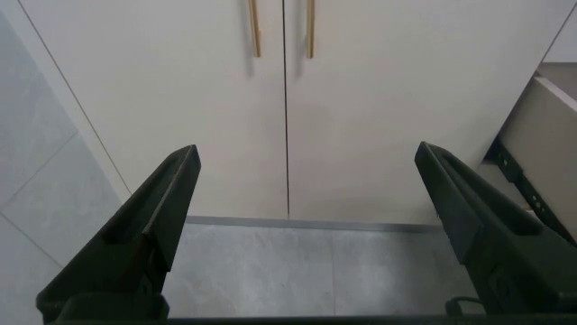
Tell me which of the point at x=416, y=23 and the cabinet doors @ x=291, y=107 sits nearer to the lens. The point at x=416, y=23.
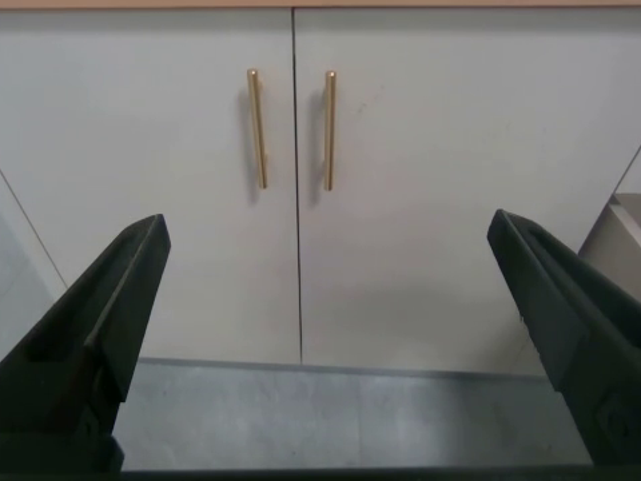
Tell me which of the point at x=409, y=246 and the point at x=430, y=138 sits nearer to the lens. The point at x=430, y=138.
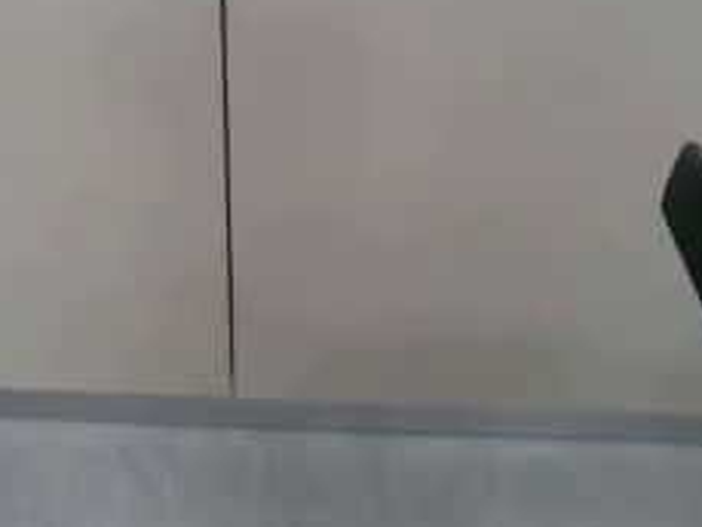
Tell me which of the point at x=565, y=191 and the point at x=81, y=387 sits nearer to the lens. The point at x=565, y=191.
